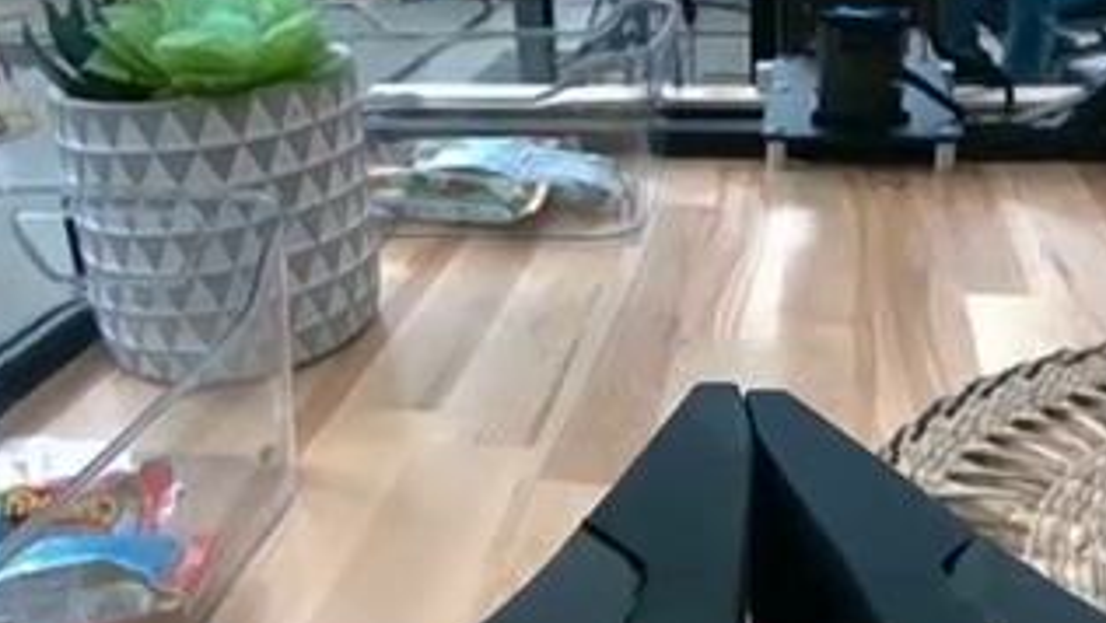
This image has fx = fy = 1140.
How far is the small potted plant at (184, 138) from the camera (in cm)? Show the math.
Physical size ≈ 12.4 cm
Edges: (62, 167), (358, 98)
Size in the image = √((358 - 62)² + (167 - 98)²) = 304 px
Depth = focal length × physical size / size in the image = 1140 × 12.4 / 304 = 46.5 cm
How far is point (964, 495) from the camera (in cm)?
39.5
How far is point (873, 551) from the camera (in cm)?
7.2
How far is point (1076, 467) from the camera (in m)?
0.406
